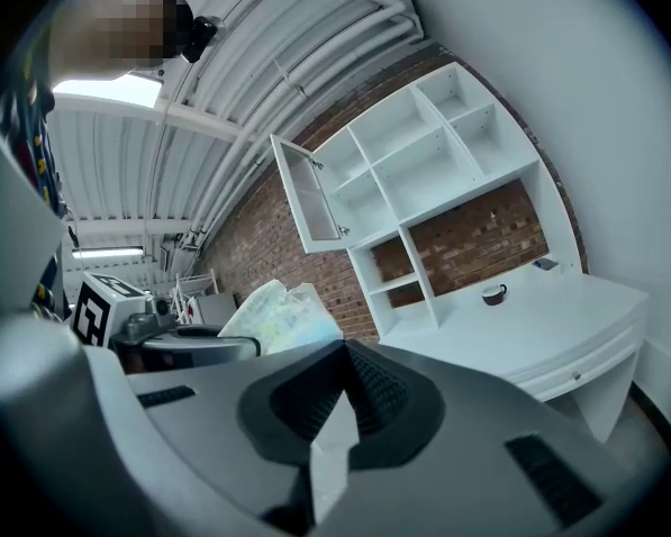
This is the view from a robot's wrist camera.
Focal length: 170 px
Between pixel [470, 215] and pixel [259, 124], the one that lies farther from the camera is pixel [259, 124].
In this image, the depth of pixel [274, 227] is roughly 5 feet.
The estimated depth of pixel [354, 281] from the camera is 4 feet.
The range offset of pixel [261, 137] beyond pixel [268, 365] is 4 feet.
